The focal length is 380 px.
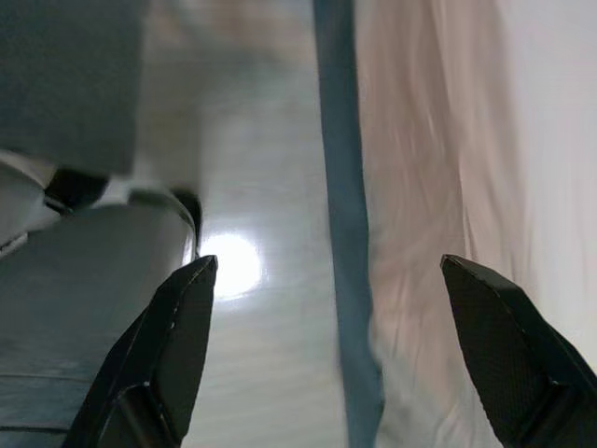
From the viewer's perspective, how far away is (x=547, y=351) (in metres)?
0.072

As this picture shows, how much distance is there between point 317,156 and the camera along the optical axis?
2.188ft

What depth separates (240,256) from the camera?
671mm

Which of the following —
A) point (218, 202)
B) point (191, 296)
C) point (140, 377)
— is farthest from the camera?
point (218, 202)

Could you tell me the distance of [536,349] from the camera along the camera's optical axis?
0.073m

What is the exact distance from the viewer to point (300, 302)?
0.706 meters

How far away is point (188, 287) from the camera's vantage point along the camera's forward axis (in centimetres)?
8.9

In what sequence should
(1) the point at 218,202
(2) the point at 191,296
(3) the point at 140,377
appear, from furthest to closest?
1. (1) the point at 218,202
2. (2) the point at 191,296
3. (3) the point at 140,377

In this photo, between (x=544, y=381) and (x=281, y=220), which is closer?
(x=544, y=381)

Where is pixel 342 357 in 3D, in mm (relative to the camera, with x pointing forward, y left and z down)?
(694, -81, 252)

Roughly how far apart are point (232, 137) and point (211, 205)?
0.122 metres

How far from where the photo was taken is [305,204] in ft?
2.215

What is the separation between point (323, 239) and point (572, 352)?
609 mm

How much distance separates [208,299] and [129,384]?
0.039 metres

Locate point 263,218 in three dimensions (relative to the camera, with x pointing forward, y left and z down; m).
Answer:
(0.672, 0.062, -0.002)

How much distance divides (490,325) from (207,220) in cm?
59.9

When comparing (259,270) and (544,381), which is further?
(259,270)

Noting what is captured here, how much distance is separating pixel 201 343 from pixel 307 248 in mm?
589

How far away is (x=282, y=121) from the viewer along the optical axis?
0.660 m

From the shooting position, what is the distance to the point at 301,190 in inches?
26.52

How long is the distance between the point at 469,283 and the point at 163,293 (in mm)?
75

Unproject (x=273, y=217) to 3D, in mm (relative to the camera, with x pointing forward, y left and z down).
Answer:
(674, 44, -4)
